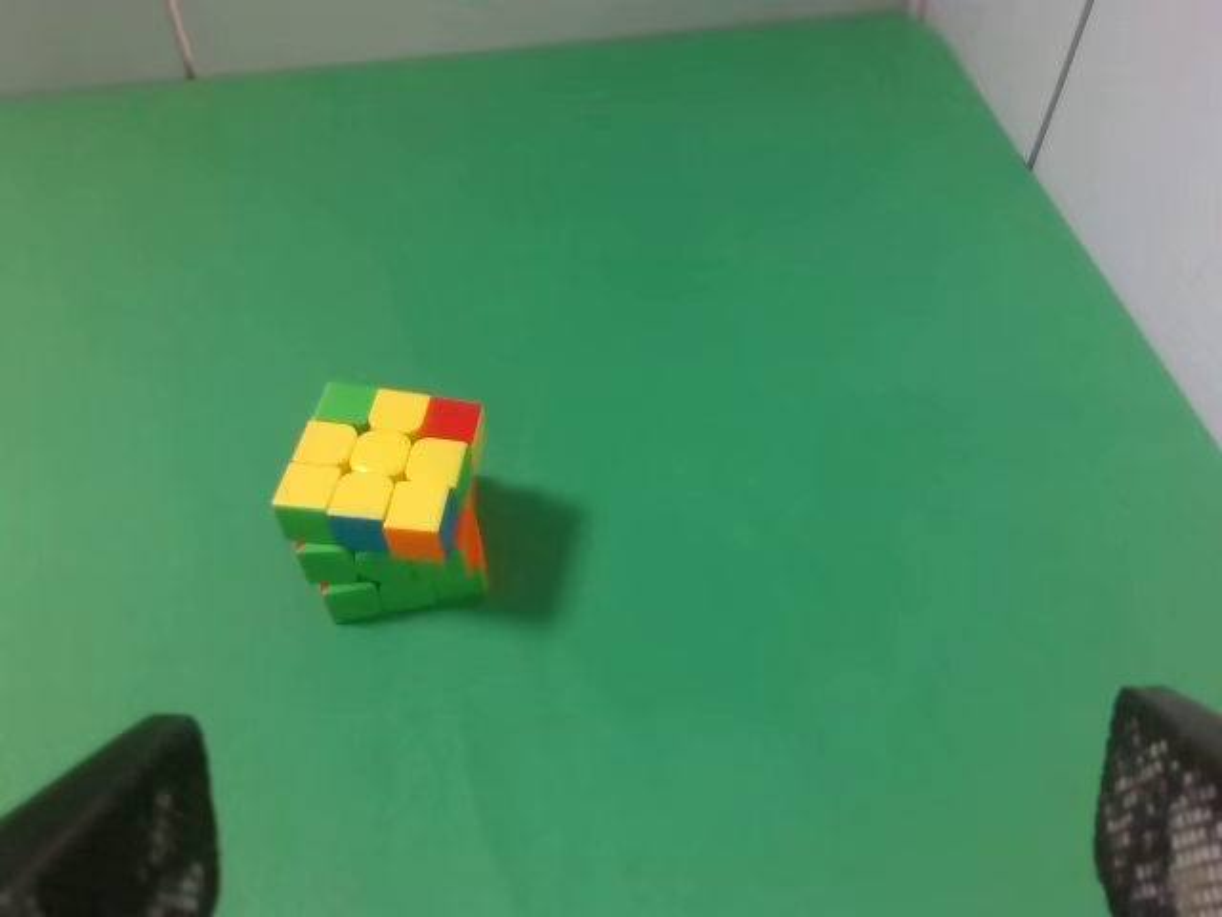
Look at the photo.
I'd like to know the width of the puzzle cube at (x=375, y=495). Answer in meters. approx. 0.064 m
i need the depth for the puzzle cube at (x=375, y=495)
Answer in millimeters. approx. 375 mm
